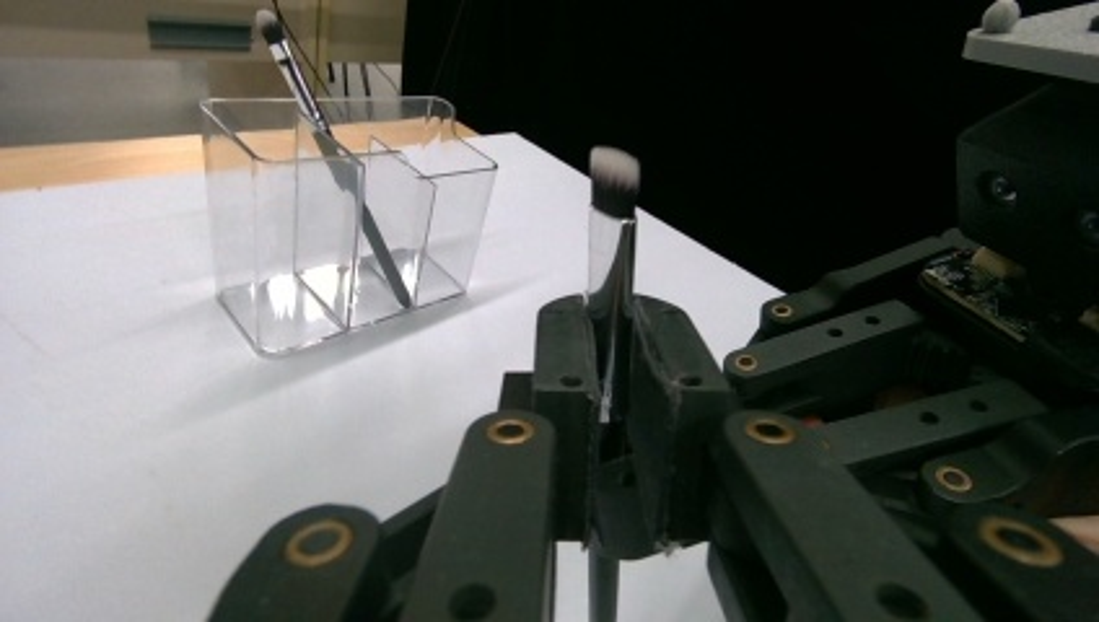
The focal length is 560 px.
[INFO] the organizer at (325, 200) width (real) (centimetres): 13.0
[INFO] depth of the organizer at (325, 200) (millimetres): 234
